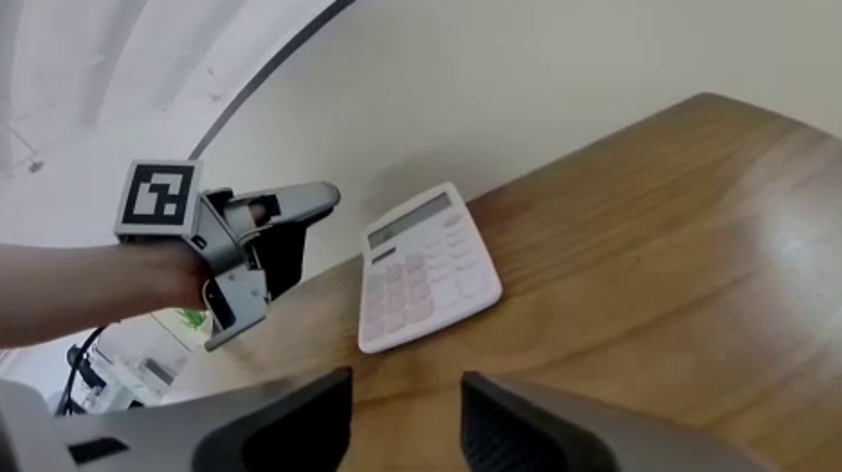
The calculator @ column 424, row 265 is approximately 0.121 m in width.
